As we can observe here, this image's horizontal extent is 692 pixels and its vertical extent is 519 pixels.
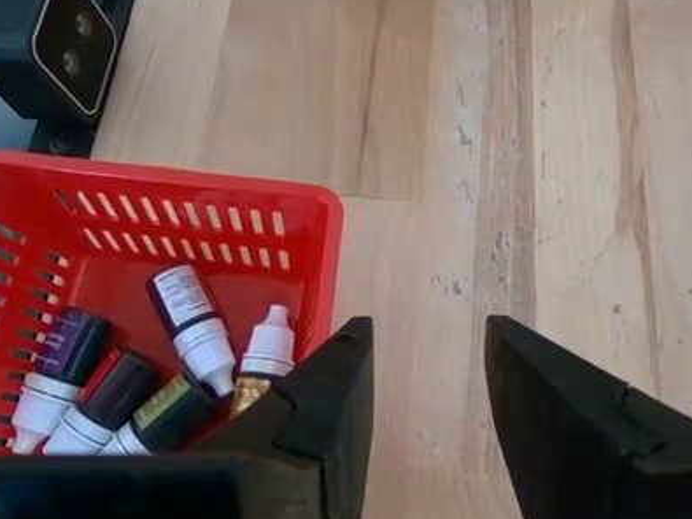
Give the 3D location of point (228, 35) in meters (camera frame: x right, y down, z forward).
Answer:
(-0.053, -0.101, 0.254)

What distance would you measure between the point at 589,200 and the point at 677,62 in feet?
0.284

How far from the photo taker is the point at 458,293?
0.712 feet

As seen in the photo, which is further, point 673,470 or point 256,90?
point 256,90

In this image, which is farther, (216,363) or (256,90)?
(256,90)

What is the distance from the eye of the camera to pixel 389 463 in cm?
19.9

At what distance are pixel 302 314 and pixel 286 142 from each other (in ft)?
0.246

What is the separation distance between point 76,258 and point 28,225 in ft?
0.090

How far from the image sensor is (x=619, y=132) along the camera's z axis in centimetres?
23.8

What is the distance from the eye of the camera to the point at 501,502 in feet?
0.638

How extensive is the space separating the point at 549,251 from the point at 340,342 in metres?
0.154

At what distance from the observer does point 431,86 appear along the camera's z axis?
9.66 inches

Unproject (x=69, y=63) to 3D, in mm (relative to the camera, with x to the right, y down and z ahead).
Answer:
(-103, -73, 212)

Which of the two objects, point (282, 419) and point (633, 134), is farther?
point (633, 134)

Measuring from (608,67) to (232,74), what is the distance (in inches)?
6.65

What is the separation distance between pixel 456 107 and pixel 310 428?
8.02 inches

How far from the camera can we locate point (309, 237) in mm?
187

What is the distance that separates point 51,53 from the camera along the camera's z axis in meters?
0.202

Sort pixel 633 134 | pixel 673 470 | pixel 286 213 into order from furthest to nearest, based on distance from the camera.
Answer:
1. pixel 633 134
2. pixel 286 213
3. pixel 673 470

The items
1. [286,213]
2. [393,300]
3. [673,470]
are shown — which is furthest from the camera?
[393,300]

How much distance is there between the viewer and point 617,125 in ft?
0.784

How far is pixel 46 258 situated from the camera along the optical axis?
0.202 metres

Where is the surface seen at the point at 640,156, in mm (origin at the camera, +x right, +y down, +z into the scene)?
(126, -44, 234)
